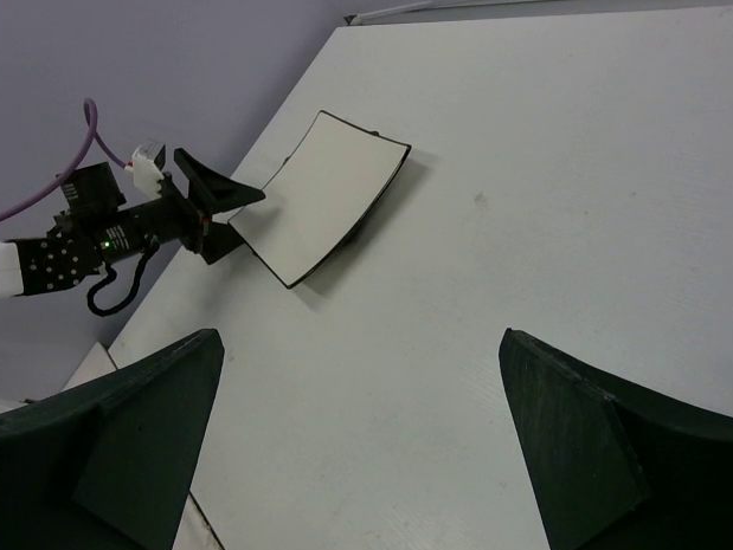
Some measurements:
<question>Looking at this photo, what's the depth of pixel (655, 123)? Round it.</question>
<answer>42 cm</answer>
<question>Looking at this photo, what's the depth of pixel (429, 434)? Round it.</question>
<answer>40 cm</answer>
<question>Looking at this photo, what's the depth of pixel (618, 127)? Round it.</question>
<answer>44 cm</answer>
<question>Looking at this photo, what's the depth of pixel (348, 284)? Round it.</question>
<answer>53 cm</answer>
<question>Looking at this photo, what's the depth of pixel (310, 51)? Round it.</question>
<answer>88 cm</answer>
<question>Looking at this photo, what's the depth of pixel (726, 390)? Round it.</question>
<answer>30 cm</answer>
